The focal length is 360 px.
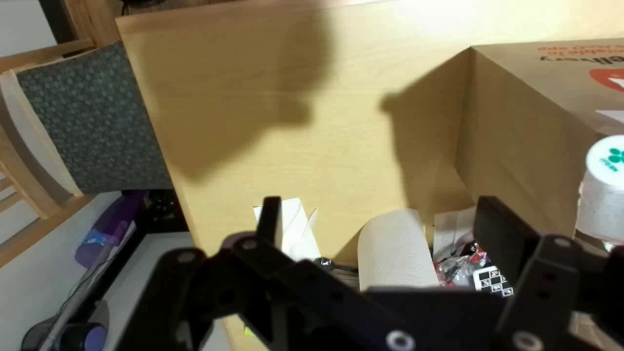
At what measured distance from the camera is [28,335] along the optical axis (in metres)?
1.06

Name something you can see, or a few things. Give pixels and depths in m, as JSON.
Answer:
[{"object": "bag", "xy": [526, 142], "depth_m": 0.331}]

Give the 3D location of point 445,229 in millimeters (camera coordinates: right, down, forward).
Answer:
(244, 99, 665)

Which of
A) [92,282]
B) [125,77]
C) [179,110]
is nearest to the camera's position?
[179,110]

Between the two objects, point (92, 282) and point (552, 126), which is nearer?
point (552, 126)

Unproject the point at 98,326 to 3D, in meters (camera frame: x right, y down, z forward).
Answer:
(-0.691, 0.482, 1.145)

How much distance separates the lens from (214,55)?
0.58m

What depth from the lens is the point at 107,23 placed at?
1.34m

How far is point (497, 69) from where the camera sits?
16.15 inches

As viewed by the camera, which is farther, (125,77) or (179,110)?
(125,77)

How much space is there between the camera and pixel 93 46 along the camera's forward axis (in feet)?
4.55

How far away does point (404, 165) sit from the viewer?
2.081 feet

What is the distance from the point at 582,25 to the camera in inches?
20.03

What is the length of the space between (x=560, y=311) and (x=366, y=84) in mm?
528

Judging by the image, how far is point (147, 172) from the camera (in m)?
1.08

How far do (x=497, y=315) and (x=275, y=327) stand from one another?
0.06 m

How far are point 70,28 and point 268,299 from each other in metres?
1.67

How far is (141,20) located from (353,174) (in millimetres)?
430
